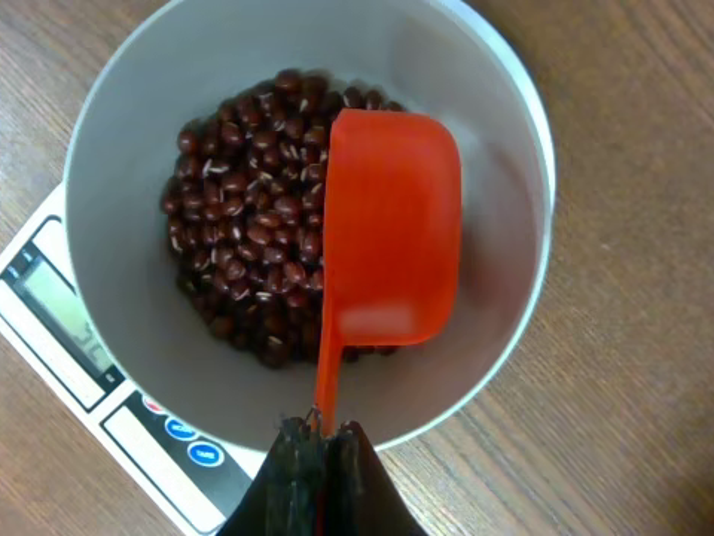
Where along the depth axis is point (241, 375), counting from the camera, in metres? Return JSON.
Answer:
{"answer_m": 0.148}
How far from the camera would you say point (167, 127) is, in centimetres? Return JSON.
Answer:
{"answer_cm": 13.9}
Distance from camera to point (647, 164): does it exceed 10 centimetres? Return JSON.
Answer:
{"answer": true}
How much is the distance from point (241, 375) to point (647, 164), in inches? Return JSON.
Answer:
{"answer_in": 6.8}
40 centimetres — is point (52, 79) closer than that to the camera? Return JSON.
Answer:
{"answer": true}
